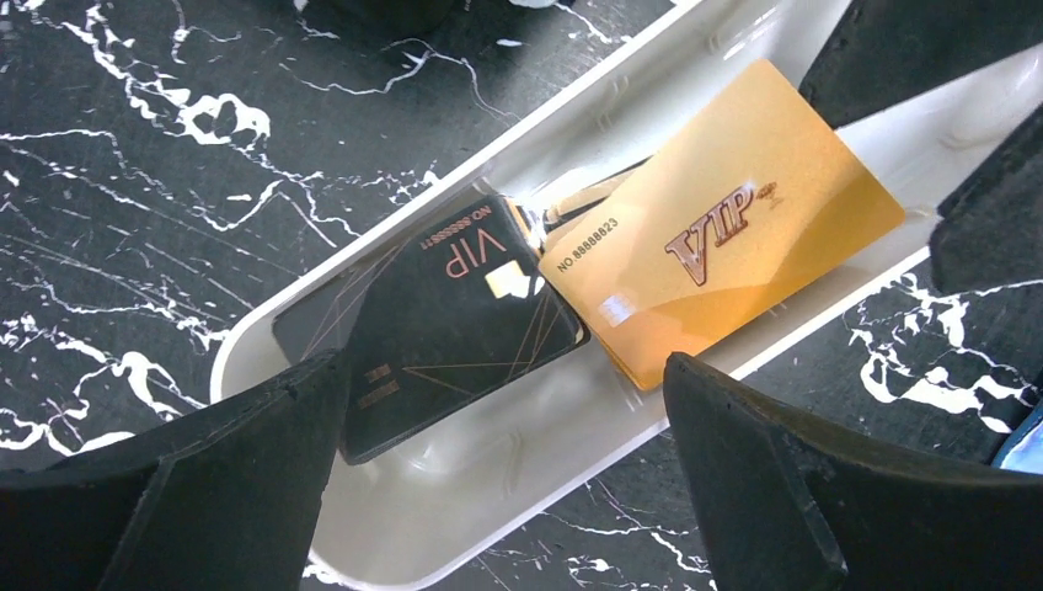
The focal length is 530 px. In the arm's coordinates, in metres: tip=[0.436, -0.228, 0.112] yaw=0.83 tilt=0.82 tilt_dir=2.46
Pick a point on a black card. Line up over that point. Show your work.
Black card: at (447, 317)
Spot straight below the gripper: (508, 353)
Offset right in the image ≈ -0.019 m
Offset up in the image ≈ 0.011 m
Image right, in the arm's axes = (cos(yaw), sin(yaw)) = (cos(0.83), sin(0.83)) = (0.675, 0.738)
Image up, in the arm's axes = (-sin(yaw), cos(yaw)) = (-0.738, 0.675)
Move = offset right × image right + offset up × image up = -0.019 × (0.675, 0.738) + 0.011 × (-0.738, 0.675) = (-0.021, -0.007) m
New position = tip + move = (0.436, -0.228) + (-0.021, -0.007) = (0.415, -0.235) m
Distance to move = √((-0.021)² + (-0.007)²) = 0.022 m
Lined up already (within 0.02 m)? 0.022 ≥ 0.02, so no
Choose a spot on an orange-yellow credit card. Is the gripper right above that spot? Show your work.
Orange-yellow credit card: at (754, 203)
Spot straight below the gripper: (508, 353)
Offset right in the image ≈ 0.073 m
Offset up in the image ≈ 0.045 m
Image right, in the arm's axes = (cos(yaw), sin(yaw)) = (cos(0.83), sin(0.83)) = (0.675, 0.738)
Image up, in the arm's axes = (-sin(yaw), cos(yaw)) = (-0.738, 0.675)
Move = offset right × image right + offset up × image up = 0.073 × (0.675, 0.738) + 0.045 × (-0.738, 0.675) = (0.016, 0.084) m
New position = tip + move = (0.436, -0.228) + (0.016, 0.084) = (0.452, -0.144) m
Distance to move = √(0.016² + 0.084²) = 0.086 m
Lined up (within 0.02 m)? 0.086 ≥ 0.02, so no
